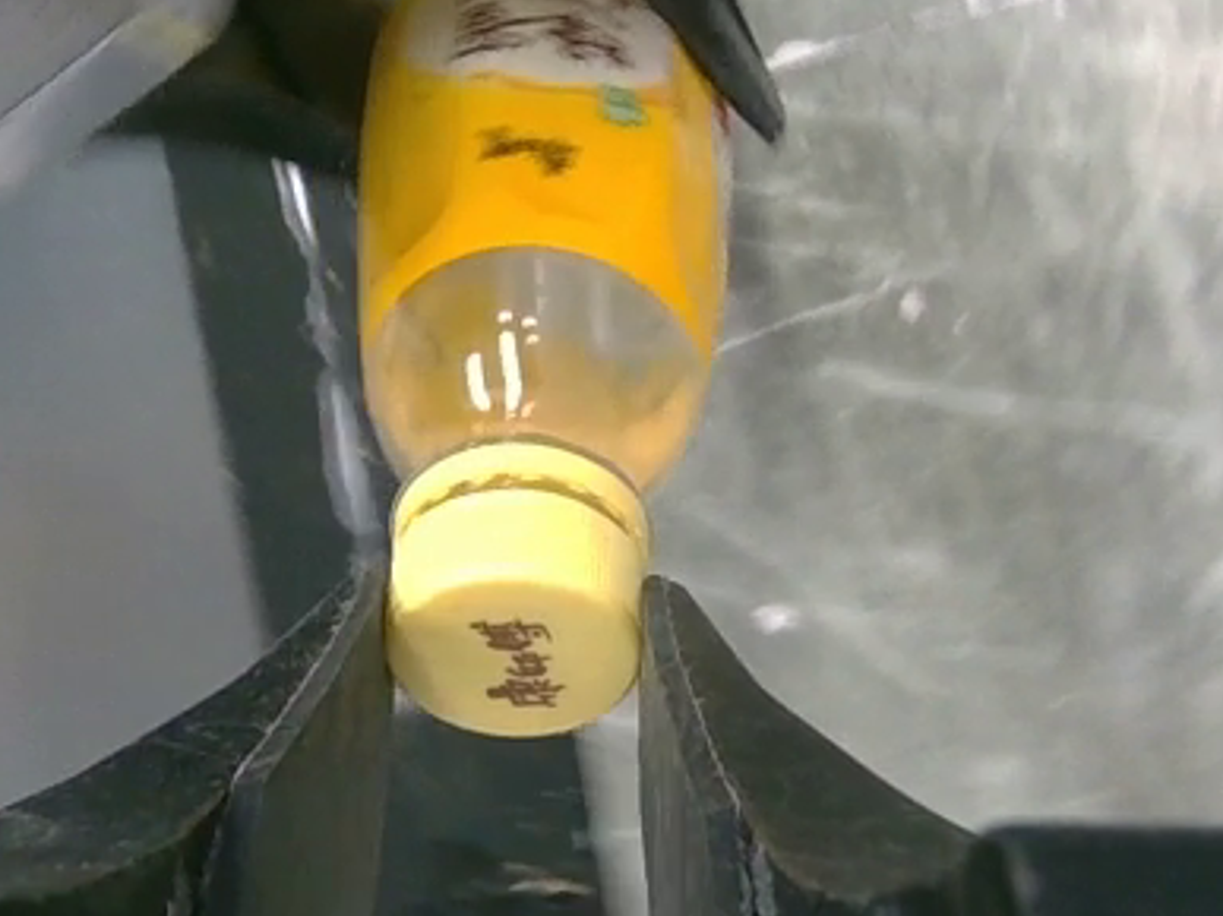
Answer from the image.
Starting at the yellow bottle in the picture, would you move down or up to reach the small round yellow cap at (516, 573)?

Down.

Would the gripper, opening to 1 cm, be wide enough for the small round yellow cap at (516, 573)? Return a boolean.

False

